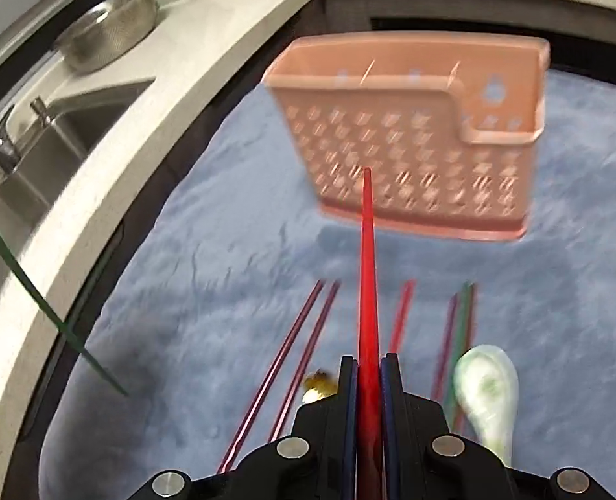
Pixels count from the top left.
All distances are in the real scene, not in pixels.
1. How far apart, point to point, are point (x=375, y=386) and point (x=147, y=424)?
Roughly 273 mm
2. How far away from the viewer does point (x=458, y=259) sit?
Roughly 297 mm
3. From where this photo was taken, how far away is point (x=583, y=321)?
Roughly 231 mm
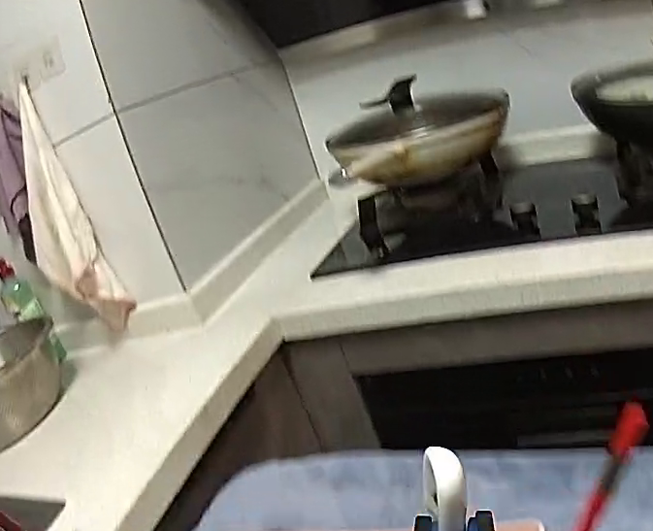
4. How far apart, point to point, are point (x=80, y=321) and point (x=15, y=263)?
Roughly 177 mm
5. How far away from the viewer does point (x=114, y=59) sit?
Roughly 838 mm
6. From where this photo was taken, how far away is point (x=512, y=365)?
Roughly 789 mm
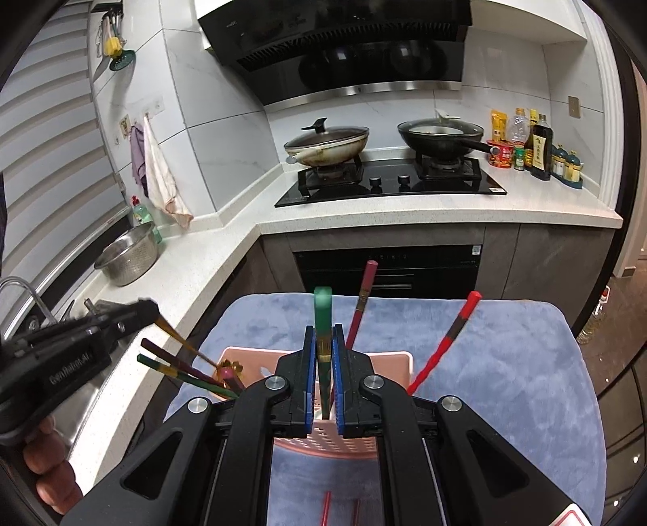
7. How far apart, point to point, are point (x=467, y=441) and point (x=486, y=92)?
Roughly 1294 mm
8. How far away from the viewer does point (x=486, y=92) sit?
Roughly 729 mm
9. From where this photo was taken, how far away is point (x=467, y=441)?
Roughly 47 mm
